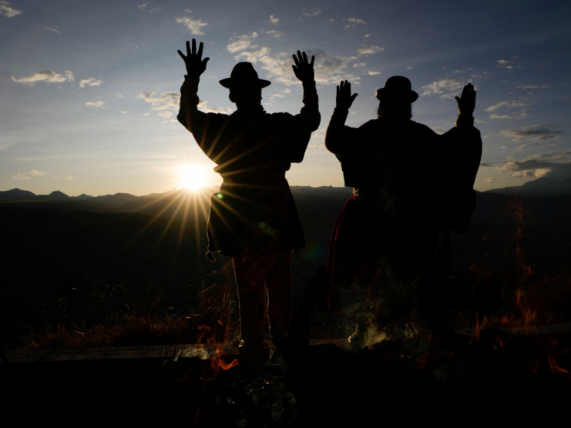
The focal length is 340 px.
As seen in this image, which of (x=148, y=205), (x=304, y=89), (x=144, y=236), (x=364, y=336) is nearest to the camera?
(x=304, y=89)

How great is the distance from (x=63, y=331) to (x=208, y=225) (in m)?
3.19

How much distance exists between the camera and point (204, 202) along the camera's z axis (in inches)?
1668

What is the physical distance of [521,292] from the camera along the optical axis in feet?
14.1

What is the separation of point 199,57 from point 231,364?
2578mm

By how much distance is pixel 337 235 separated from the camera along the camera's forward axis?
3.13 m

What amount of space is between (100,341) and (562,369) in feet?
15.9

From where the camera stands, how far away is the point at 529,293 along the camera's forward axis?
5930 mm

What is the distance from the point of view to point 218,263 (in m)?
21.9

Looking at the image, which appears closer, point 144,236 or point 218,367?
point 218,367

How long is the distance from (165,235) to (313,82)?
2409 centimetres

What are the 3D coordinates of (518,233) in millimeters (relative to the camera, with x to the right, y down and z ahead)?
(2462, 208, 3572)

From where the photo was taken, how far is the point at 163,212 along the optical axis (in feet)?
117

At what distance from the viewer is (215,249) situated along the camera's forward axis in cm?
294

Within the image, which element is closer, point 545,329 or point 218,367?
point 218,367

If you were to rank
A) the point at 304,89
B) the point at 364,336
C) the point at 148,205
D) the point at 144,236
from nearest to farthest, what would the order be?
the point at 304,89 < the point at 364,336 < the point at 144,236 < the point at 148,205

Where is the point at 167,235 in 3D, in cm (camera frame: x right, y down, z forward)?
(-848, 158, 2495)

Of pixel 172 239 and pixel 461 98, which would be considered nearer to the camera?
pixel 461 98

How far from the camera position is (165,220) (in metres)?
28.2

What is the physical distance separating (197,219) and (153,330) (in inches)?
1091

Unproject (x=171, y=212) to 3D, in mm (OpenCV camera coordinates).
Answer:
(-12154, -121, 36952)

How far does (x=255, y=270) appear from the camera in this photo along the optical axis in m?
2.92

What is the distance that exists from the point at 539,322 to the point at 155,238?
23.4 meters
